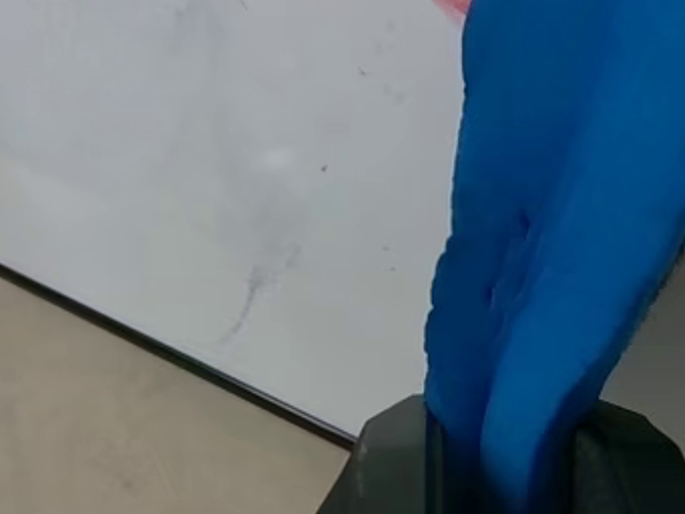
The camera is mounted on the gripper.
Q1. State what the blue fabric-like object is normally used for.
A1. A cloth like this is normally used for wiping surfaces clean.

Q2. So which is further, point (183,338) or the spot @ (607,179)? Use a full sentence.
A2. Between point (183,338) and the spot @ (607,179), the more distant from the lens is point (183,338).

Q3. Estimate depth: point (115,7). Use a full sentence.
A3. Seen from the camera, point (115,7) lies at a depth of 0.150 meters.

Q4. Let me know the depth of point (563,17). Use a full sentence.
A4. Point (563,17) is at a depth of 0.088 meters.

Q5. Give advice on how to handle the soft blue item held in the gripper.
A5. Keep it pinched firmly so that it doesn't slip out, and let its loose part drape freely.

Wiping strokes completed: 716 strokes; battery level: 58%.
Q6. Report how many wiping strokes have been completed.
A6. 716 strokes have been completed.

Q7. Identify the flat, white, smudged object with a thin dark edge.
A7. It looks like a whiteboard.

